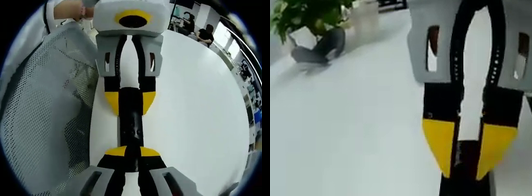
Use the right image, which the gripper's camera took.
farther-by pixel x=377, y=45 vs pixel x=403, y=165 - 15.8 in
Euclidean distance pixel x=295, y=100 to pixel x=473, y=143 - 14.9 in
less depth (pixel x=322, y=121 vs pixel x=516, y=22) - Pixel x=516, y=22
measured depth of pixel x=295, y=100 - 15.8 in
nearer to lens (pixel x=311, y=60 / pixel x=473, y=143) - Pixel x=473, y=143
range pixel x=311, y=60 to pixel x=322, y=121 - 10.5 in
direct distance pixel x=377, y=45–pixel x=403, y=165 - 18.1 in
